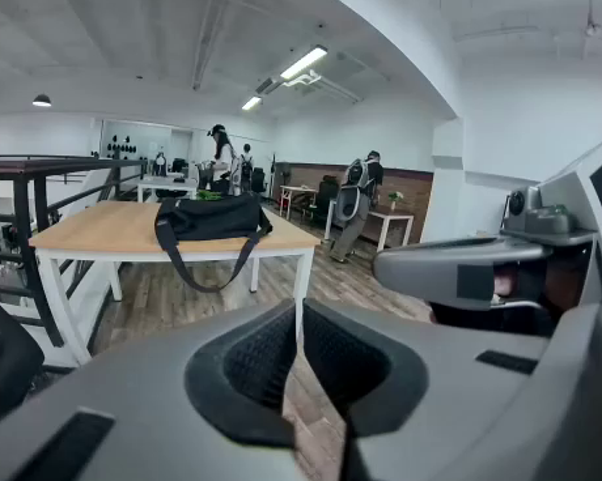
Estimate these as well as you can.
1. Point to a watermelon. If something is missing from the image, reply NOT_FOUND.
NOT_FOUND
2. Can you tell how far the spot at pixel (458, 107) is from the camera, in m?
Roughly 1.70 m
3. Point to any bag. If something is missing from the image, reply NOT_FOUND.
(210, 217)
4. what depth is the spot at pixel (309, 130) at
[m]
Roughly 4.54 m
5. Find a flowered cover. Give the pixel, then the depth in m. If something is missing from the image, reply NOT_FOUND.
NOT_FOUND
